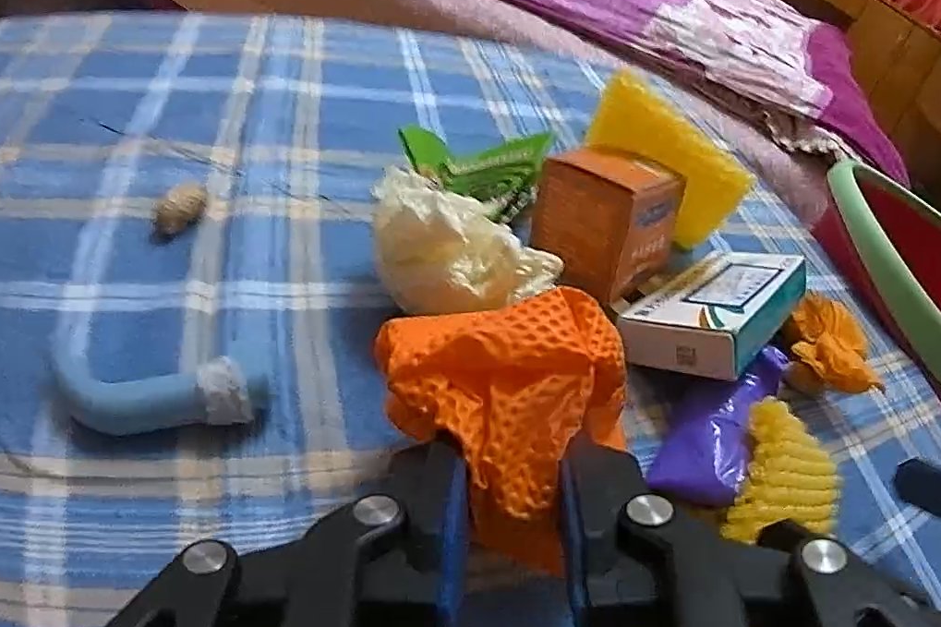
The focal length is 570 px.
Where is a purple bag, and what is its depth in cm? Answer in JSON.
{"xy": [699, 464], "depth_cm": 17.0}
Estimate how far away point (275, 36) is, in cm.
32.5
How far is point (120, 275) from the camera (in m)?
0.16
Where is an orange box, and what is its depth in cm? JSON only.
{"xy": [607, 211], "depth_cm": 20.8}
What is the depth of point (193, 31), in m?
0.30
